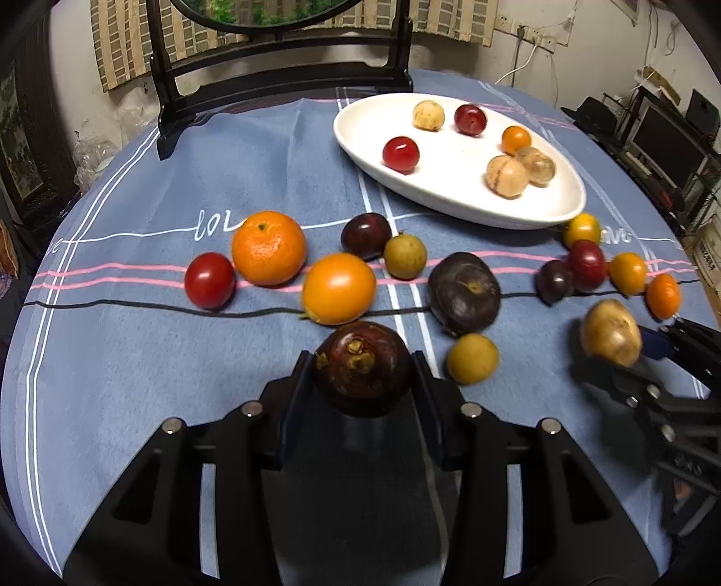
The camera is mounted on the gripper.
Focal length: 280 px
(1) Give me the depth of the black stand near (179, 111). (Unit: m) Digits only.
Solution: 0.278
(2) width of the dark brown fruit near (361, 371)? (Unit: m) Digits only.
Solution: 0.040
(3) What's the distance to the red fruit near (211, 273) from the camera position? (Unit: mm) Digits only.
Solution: 136
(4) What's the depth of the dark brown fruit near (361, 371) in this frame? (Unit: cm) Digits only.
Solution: 10.5
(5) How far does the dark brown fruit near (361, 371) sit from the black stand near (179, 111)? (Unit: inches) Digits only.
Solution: 16.8
